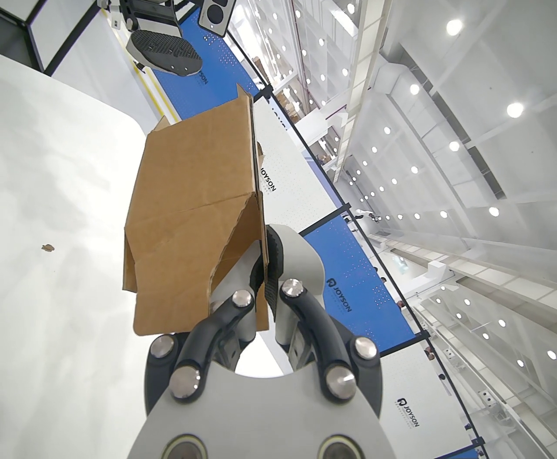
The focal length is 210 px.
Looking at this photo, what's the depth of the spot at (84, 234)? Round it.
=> Roughly 0.32 meters.
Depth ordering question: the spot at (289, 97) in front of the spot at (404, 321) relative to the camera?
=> Nope.
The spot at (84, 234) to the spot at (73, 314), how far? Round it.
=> Roughly 0.13 meters.
